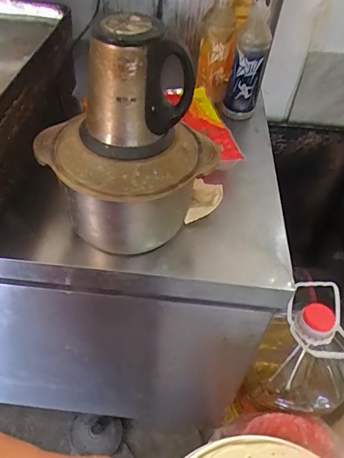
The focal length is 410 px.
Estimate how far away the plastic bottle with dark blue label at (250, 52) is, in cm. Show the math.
Opposite edges: (263, 0), (234, 119)
Real span ≈ 26.1 cm
Span in the image = √((263 - 234)² + (119 - 0)²) = 122 px
Depth = focal length × real span / span in the image = 410 × 26.1 / 122 = 87.7 cm
